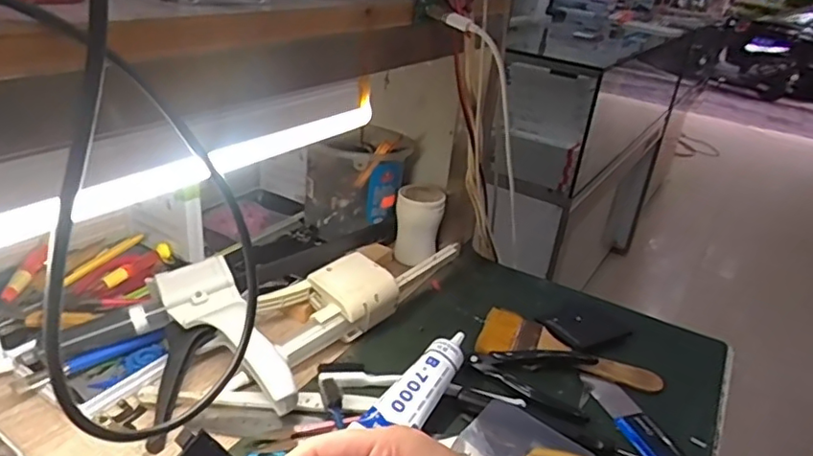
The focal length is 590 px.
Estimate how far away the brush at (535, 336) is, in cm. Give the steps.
Edges: (477, 336), (663, 380)
Actual size parallel to the image plane ~ 17.7 cm
Size in pixels = sqrt((663 - 477)**2 + (380 - 336)**2) = 191 px
Distance = focal length * actual size / size in pixels = 590 * 17.7 / 191 = 54.7 cm
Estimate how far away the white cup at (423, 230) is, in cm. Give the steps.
Edges: (423, 184), (410, 266)
Actual size parallel to the image plane ~ 9.7 cm
Size in pixels = sqrt((423 - 410)**2 + (266 - 184)**2) = 83 px
Distance = focal length * actual size / size in pixels = 590 * 9.7 / 83 = 69.0 cm
